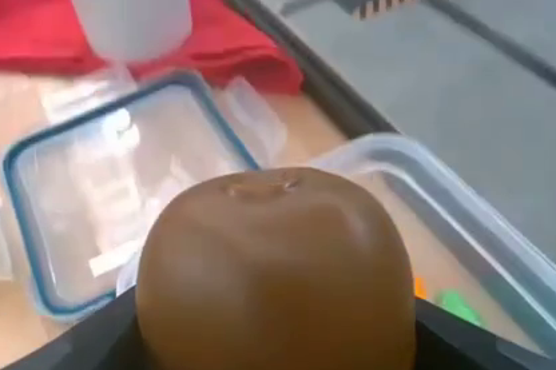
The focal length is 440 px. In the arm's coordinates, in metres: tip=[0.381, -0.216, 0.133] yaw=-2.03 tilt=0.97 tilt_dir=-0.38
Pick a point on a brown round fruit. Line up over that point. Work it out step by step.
Brown round fruit: at (274, 314)
Spot straight below the gripper: (264, 312)
Error right in the picture ≈ 0.002 m
Error up in the picture ≈ -0.019 m
Picture right, in the arm's axes = (cos(yaw), sin(yaw)) = (cos(-2.03), sin(-2.03)) = (-0.443, -0.896)
Picture up, in the arm's axes = (-sin(yaw), cos(yaw)) = (0.896, -0.443)
Move = error right × picture right + error up × picture up = 0.002 × (-0.443, -0.896) + (-0.019) × (0.896, -0.443) = (-0.018, 0.007) m
Target = tip + move = (0.381, -0.216) + (-0.018, 0.007) = (0.363, -0.209) m
Distance to move = √((-0.018)² + 0.007²) = 0.019 m
Lined up already (within 0.02 m)? 0.019 < 0.02, so yes
